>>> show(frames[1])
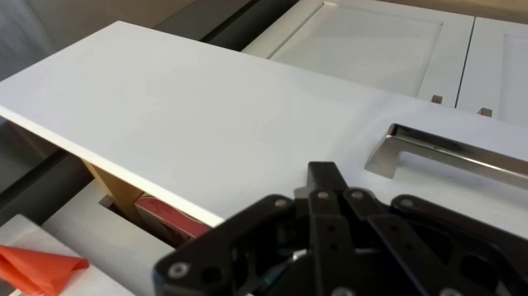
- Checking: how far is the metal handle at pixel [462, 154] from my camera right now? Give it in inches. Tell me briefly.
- Close to 6.5 inches.
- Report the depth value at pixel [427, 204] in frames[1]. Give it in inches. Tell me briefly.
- About 4.7 inches.
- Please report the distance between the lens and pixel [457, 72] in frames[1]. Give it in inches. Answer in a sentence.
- Its depth is about 21.0 inches.
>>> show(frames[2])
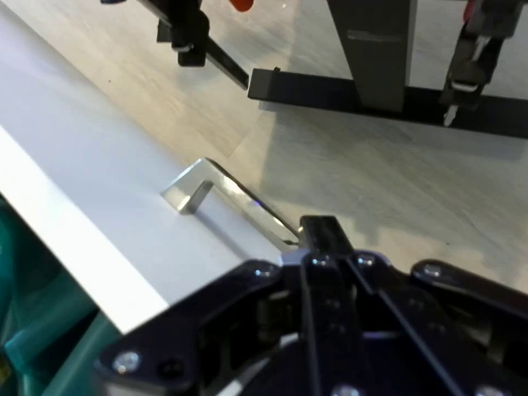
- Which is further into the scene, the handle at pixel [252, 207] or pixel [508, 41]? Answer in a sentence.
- The more distant is pixel [508, 41].
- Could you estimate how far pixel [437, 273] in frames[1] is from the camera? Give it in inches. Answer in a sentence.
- It's roughly 2.9 inches from the lens.
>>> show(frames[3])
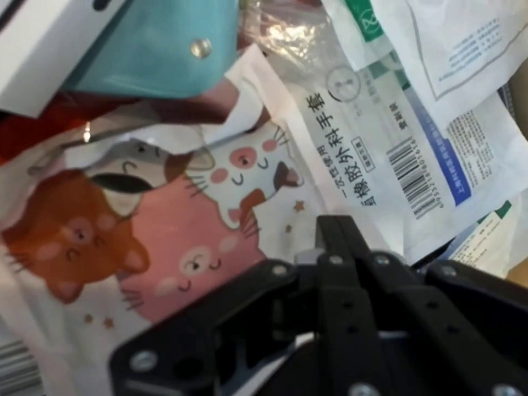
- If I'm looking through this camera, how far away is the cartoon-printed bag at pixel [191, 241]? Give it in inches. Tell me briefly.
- Depth: 5.9 inches.
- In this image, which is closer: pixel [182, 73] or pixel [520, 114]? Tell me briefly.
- Going with pixel [182, 73].
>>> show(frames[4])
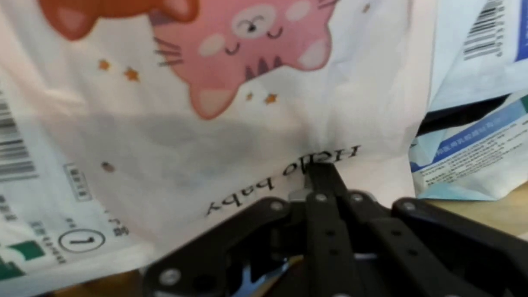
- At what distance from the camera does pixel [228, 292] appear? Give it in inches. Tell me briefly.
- About 3.6 inches.
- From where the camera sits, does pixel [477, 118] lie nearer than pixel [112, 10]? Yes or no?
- No.
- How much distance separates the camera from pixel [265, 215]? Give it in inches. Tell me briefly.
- 4.5 inches.
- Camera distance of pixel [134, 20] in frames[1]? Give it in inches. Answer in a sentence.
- It's 18.0 inches away.
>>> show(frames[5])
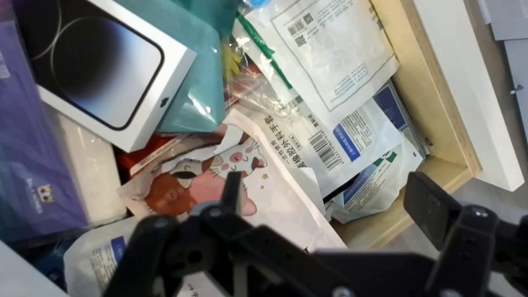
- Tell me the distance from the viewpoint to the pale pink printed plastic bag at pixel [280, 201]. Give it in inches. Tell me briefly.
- About 11.1 inches from the camera.
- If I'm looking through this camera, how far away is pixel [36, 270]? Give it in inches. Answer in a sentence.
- The camera is 9.3 inches from pixel [36, 270].
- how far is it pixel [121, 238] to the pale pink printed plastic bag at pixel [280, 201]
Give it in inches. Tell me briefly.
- Roughly 6.0 inches.
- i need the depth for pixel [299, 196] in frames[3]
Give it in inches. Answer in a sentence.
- The camera is 6.7 inches from pixel [299, 196] in frames[3].
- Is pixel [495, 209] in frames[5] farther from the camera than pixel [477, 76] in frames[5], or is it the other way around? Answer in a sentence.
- Pixel [495, 209] in frames[5], it's more distant.
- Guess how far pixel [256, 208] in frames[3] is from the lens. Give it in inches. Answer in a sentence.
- It's about 6.3 inches away.
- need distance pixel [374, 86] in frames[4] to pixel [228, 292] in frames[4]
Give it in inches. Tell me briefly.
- Roughly 4.1 inches in a straight line.
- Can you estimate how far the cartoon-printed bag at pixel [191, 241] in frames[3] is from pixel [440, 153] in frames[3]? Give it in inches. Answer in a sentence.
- I get 5.6 inches.
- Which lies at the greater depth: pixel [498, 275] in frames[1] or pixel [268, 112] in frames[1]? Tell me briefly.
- Probably pixel [268, 112] in frames[1].
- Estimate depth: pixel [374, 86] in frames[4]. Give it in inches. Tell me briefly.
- 5.5 inches or so.
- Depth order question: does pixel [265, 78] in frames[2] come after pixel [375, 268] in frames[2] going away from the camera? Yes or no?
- Yes.
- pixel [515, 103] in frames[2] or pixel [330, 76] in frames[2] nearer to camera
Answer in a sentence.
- That's pixel [515, 103] in frames[2].
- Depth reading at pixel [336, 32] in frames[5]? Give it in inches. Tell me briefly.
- Close to 11.4 inches.
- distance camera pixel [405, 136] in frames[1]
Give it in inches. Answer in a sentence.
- It's about 6.8 inches away.
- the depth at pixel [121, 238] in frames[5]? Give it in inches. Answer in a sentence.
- It's about 11.2 inches away.
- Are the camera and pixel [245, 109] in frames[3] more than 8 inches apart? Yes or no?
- No.
